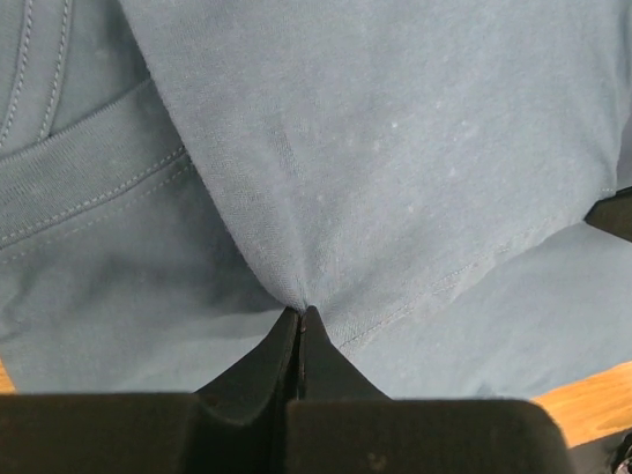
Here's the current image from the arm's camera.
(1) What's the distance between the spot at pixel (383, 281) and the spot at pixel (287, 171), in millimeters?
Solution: 67
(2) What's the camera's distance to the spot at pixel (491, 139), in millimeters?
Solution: 199
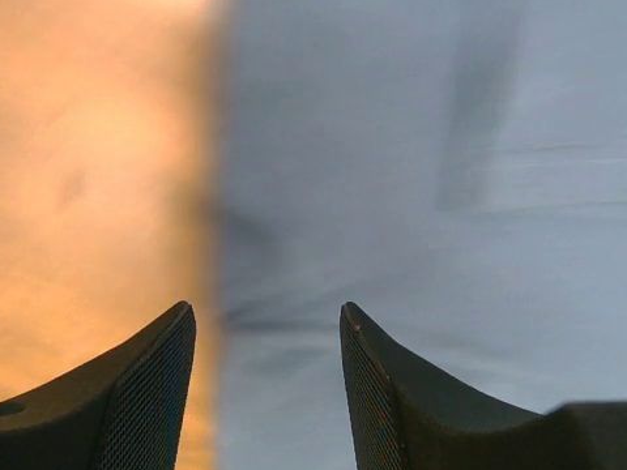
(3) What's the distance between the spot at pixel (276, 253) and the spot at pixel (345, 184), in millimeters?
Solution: 33
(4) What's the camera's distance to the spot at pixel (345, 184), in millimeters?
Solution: 169
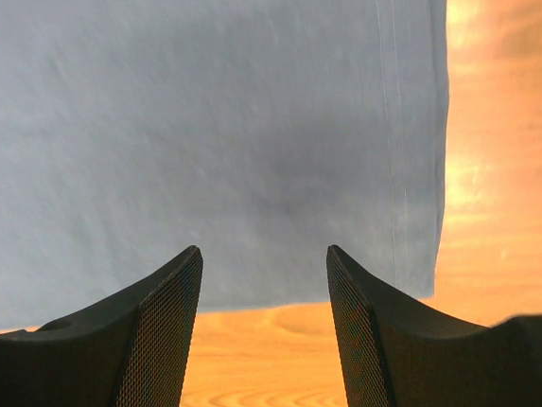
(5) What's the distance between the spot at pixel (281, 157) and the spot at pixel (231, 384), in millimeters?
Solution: 161
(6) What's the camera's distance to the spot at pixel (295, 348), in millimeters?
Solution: 231
